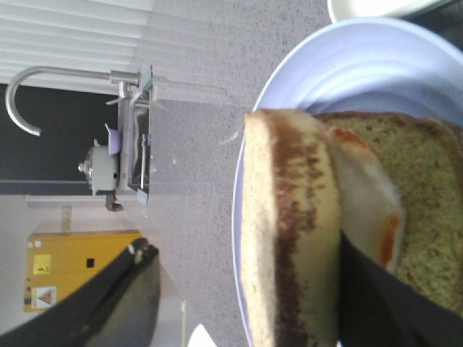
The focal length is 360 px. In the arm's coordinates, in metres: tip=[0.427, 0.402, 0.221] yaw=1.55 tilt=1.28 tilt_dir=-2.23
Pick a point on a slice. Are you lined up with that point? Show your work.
Slice: pixel (290, 224)
Going straight down, the gripper lands at: (258, 262)
Offset right in the image ~ 0.027 m
Offset up in the image ~ 0.011 m
Image right, in the arm's axes = (cos(yaw), sin(yaw)) = (cos(1.55), sin(1.55)) = (0.021, 1.000)
Image up, in the arm's axes = (-sin(yaw), cos(yaw)) = (-1.000, 0.021)
Move = offset right * image right + offset up * image up = 0.027 * (0.021, 1.000) + 0.011 * (-1.000, 0.021) = (-0.010, 0.027) m
Goal = tip + move = (0.427, 0.402) + (-0.010, 0.027) = (0.417, 0.429) m
Distance to move = sqrt((-0.010)**2 + 0.027**2) = 0.029 m
Lined up (within 0.02 m)? 0.029 >= 0.02, so no
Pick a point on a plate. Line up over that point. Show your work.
Plate: pixel (378, 64)
Going straight down, the gripper lands at: (258, 262)
Offset right in the image ~ -0.008 m (as if seen from straight overhead; perspective puts the point's pixel right of the landing spot)
Offset up in the image ~ 0.090 m
Image right, in the arm's axes = (cos(yaw), sin(yaw)) = (cos(1.55), sin(1.55)) = (0.021, 1.000)
Image up, in the arm's axes = (-sin(yaw), cos(yaw)) = (-1.000, 0.021)
Move = offset right * image right + offset up * image up = -0.008 * (0.021, 1.000) + 0.090 * (-1.000, 0.021) = (-0.090, -0.006) m
Goal = tip + move = (0.427, 0.402) + (-0.090, -0.006) = (0.337, 0.396) m
Distance to move = sqrt((-0.090)**2 + (-0.006)**2) = 0.090 m
Lined up to begin with (within 0.02 m)? 0.090 >= 0.02, so no
